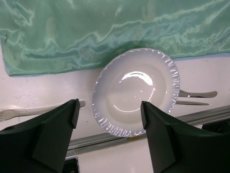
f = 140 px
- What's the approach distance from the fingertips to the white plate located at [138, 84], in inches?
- The white plate located at [138, 84]: 5.3 in.
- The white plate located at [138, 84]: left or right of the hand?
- Right!
